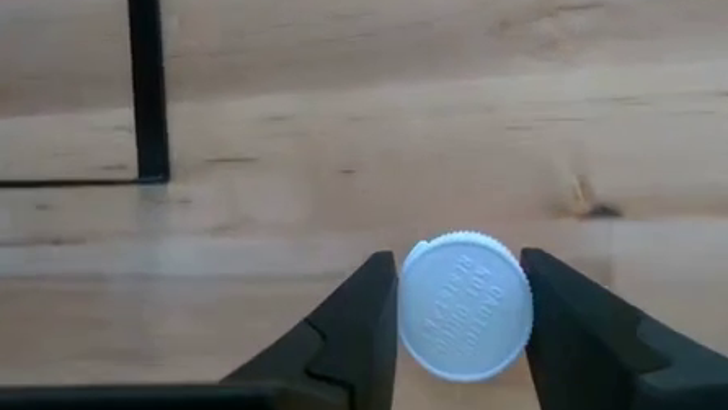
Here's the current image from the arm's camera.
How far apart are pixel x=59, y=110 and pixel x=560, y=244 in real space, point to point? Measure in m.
~0.181 meters
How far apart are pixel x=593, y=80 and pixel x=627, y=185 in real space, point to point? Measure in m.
~0.034 meters
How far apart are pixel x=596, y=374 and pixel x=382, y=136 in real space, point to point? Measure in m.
~0.116 meters
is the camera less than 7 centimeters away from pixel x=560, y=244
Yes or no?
no
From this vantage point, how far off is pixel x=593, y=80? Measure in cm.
~15.7 centimeters
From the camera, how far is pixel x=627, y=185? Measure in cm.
~15.5 centimeters
